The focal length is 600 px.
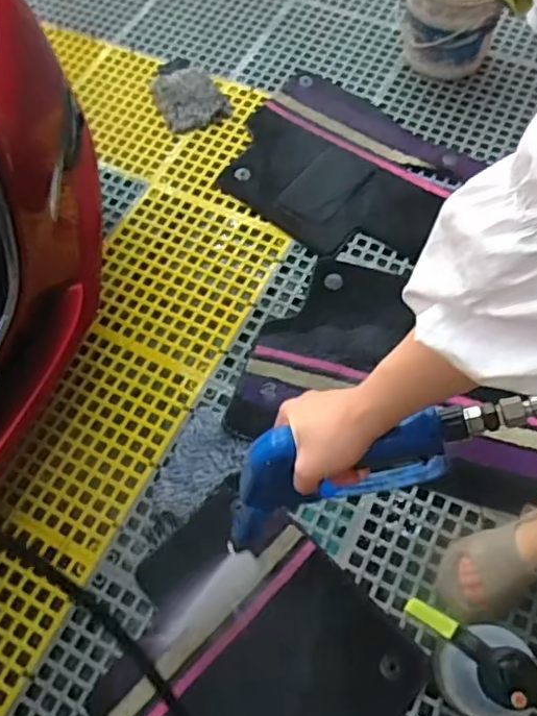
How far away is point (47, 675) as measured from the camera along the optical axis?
3.233ft

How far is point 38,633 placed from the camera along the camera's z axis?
101.7cm

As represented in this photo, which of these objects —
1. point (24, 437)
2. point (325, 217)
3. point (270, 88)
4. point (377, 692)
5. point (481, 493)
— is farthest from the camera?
point (270, 88)

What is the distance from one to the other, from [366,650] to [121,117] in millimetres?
1253

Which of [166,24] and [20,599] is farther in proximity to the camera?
[166,24]

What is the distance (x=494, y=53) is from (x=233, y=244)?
837 mm

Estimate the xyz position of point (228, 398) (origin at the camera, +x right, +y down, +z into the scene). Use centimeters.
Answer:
(-7.7, 7.9, 118.2)

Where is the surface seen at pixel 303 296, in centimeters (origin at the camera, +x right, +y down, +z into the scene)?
(7.6, -13.2, 127.1)

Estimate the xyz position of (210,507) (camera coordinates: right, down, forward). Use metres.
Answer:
(-0.102, 0.262, 1.073)

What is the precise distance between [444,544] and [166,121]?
3.649 ft

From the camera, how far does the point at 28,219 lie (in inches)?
41.63

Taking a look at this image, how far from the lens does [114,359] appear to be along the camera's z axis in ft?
3.987

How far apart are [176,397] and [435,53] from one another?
1.011m

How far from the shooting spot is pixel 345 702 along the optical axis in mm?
954

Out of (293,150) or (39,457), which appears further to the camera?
(293,150)

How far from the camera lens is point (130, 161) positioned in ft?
4.582

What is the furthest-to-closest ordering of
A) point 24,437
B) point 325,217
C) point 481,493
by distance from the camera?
point 325,217 > point 24,437 > point 481,493

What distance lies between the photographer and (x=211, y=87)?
1.452 meters

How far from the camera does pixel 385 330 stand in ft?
3.861

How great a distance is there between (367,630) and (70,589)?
0.504 m

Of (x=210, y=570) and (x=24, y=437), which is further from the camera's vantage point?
(x=24, y=437)

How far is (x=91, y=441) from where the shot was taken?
115.1cm

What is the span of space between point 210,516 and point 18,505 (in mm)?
348
